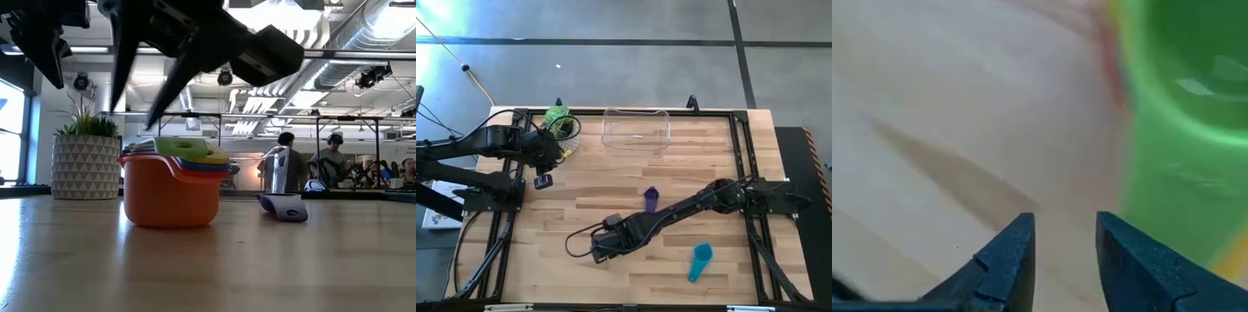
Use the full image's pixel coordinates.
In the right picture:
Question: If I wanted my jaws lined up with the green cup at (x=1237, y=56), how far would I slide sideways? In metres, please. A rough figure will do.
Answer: right: 0.07 m

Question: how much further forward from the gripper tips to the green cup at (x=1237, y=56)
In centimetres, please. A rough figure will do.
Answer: 5 cm

